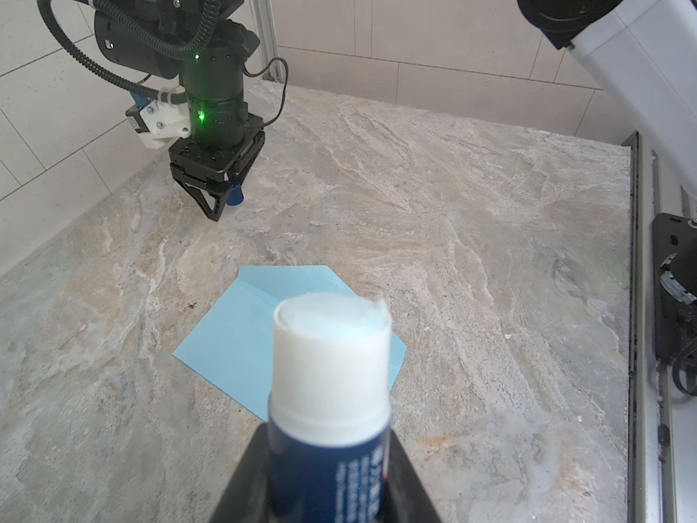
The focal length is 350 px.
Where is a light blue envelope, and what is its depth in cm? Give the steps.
Location: (227, 347)
Edges: (219, 387), (305, 266)
Apparent span = sqrt((305 - 219)^2 + (387 - 266)^2) = 148 px
Physical span: about 16.2 cm
Distance from the camera = focal length * physical span / apparent span = 350 * 16.2 / 148 = 38.3 cm
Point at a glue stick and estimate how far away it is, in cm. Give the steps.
Location: (305, 473)
Edges: (268, 413), (390, 413)
Apparent span = 390 - 268 = 122 px
Physical span: about 2.4 cm
Distance from the camera = focal length * physical span / apparent span = 350 * 2.4 / 122 = 6.9 cm
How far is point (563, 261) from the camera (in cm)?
41.9
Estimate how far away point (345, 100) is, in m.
0.724
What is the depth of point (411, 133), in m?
0.622
